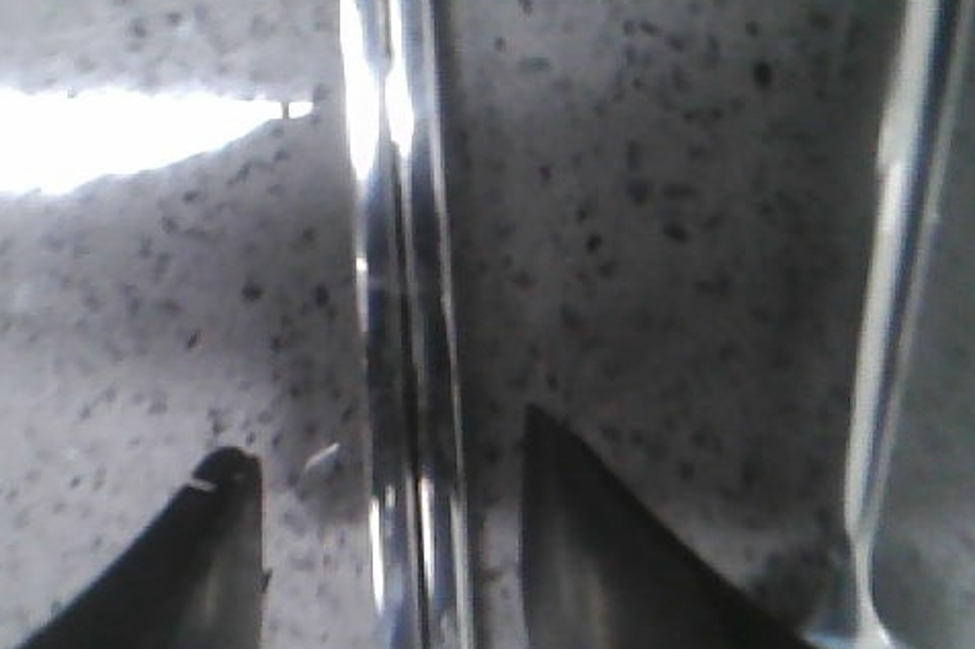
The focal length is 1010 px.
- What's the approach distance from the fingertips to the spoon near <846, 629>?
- 1.5 centimetres
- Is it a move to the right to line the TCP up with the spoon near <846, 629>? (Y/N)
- Y
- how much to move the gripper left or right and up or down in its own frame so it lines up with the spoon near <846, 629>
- 6.2 centimetres to the right and 2.9 centimetres down
